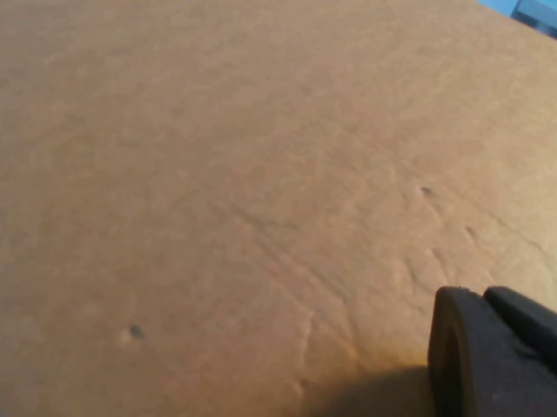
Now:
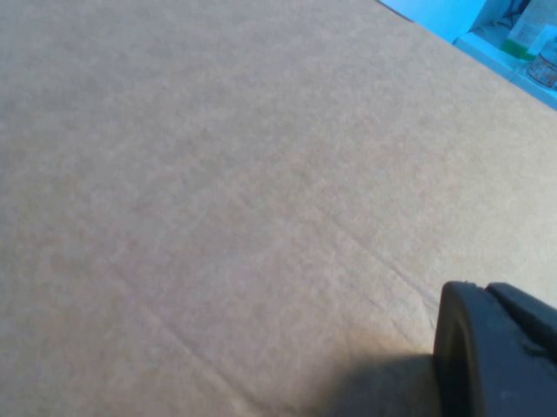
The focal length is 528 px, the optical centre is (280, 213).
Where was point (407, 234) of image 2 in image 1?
[390, 128]
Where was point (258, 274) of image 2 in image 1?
[270, 155]
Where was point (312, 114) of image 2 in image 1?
[318, 52]
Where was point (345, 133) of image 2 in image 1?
[344, 63]
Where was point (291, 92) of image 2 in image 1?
[301, 38]
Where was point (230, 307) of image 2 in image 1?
[249, 174]
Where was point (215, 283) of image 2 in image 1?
[239, 161]
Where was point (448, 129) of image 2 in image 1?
[438, 54]
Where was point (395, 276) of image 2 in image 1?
[376, 155]
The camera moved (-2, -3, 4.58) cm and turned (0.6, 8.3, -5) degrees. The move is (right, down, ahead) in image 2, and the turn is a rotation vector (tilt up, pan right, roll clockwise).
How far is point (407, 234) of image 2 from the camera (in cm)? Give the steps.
Same point in image 1: (390, 128)
Lens distortion: small
With the camera's turn undone = (390, 128) rotated by (-0.6, -8.3, 5) degrees = (319, 142)
Parallax in y = 142 - 234 = -92 px
Pixels from centre = 142 - 213 = -71 px
Depth = (focal length × move down - pixels from centre × move ahead) / parallax = (528 × (-3) - (-71) × 4.58) / (-92) = (-1584 - (-325.18)) / (-92) = -1258.82 / (-92) = 13.7 cm
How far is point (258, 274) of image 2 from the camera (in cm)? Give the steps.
Same point in image 1: (270, 155)
Lens distortion: small
With the camera's turn undone = (270, 155) rotated by (-0.6, -8.3, 5) degrees = (198, 156)
Parallax in y = 156 - 274 = -118 px
Pixels from centre = 156 - 213 = -57 px
Depth = (focal length × move down - pixels from centre × move ahead) / parallax = (528 × (-3) - (-57) × 4.58) / (-118) = (-1584 - (-261.06)) / (-118) = -1322.94 / (-118) = 11.2 cm
